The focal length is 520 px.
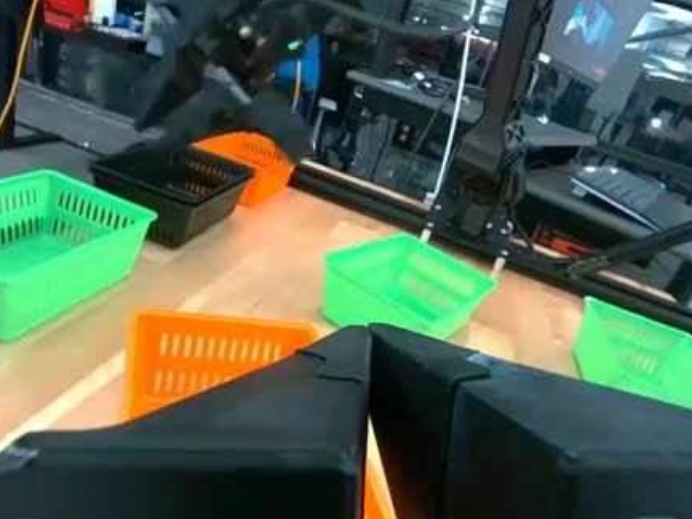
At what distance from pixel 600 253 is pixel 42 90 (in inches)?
140.85

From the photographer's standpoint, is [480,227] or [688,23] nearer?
[480,227]

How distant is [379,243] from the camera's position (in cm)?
51.6

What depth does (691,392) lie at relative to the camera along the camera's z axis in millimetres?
491

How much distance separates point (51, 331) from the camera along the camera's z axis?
33.5cm

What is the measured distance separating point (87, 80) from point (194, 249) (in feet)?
11.006

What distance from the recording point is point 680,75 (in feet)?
9.340

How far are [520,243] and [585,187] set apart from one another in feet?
1.108

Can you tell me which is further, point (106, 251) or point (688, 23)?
point (688, 23)

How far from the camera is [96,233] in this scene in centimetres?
42.8

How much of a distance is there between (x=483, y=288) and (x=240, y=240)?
255 millimetres

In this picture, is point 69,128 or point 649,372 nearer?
point 649,372

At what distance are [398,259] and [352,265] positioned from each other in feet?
0.280

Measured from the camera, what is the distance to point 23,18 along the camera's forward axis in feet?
5.801

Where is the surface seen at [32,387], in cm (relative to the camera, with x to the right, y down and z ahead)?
(-18.2, 7.4, 28.8)

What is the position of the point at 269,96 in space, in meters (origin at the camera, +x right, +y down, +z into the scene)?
(-0.059, -0.124, 0.393)

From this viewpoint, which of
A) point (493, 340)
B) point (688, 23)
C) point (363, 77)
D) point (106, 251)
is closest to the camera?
point (106, 251)

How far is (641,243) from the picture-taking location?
0.702m

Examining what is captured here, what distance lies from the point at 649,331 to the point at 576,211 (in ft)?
1.489

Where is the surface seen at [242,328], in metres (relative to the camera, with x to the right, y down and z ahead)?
(-0.063, 0.042, 0.309)

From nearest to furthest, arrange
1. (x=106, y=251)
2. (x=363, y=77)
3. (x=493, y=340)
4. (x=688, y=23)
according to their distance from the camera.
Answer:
(x=106, y=251)
(x=493, y=340)
(x=363, y=77)
(x=688, y=23)

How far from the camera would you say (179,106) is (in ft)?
1.369

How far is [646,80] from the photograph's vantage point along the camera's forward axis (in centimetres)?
288.1
